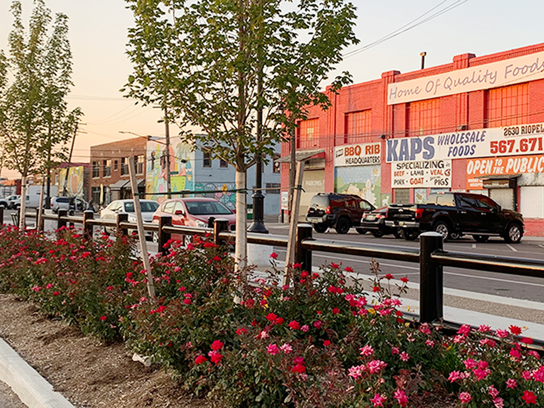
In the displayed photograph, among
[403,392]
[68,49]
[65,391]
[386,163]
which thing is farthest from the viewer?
[386,163]

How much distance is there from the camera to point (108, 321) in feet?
22.1

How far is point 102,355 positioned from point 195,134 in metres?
2.34

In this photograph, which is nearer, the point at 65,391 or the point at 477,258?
the point at 477,258

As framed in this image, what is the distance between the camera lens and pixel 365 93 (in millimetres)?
41410

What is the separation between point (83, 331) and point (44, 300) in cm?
157

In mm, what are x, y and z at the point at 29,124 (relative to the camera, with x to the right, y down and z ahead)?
(-5466, -1797, 16378)

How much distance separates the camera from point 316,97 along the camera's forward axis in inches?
270

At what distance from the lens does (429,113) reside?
122 ft

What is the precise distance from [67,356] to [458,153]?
3052 cm

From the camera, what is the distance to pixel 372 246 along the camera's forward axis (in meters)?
5.24

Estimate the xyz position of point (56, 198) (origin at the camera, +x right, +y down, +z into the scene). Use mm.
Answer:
(-19320, -483, 64950)

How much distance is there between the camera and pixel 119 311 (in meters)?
6.50

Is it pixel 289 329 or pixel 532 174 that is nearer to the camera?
pixel 289 329

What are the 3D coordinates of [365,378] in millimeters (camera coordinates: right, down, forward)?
(467, 873, 3548)

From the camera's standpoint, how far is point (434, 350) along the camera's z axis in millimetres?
4305

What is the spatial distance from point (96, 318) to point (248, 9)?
10.6 feet

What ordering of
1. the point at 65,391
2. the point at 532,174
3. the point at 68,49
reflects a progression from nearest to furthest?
the point at 65,391 → the point at 68,49 → the point at 532,174

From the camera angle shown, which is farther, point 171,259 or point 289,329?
point 171,259

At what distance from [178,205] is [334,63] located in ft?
54.4

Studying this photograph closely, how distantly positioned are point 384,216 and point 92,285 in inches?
803

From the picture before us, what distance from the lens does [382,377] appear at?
3.60m

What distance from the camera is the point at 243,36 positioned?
658cm
